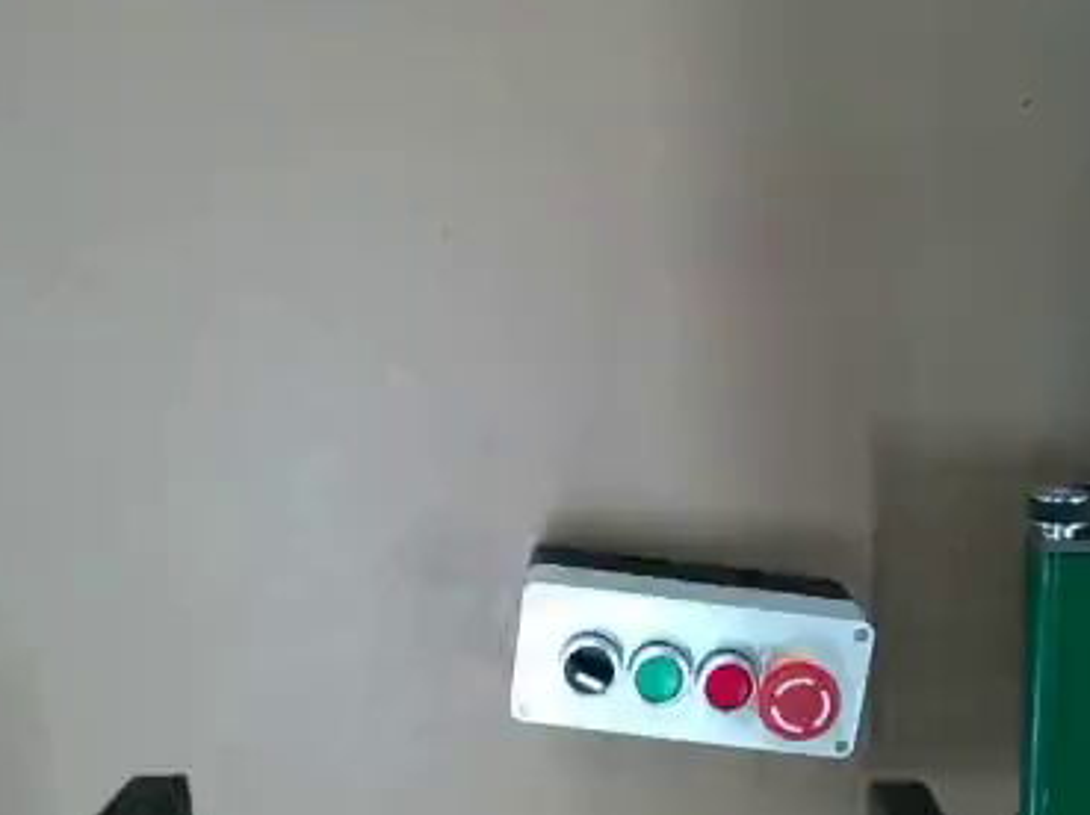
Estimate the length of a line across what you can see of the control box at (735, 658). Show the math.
Actual size ≈ 16.8 cm
Edges: (519, 632), (865, 674)
Size in pixels = sqrt((865 - 519)^2 + (674 - 632)^2) = 349 px
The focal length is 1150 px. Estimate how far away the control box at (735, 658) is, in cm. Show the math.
Distance = focal length * actual size / size in pixels = 1150 * 16.8 / 349 = 55.4 cm
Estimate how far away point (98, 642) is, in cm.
61.8
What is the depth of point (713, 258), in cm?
58.6
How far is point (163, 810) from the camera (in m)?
0.135
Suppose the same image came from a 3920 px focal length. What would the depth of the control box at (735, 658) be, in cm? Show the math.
Distance = focal length * actual size / size in pixels = 3920 * 16.8 / 349 = 188.7 cm
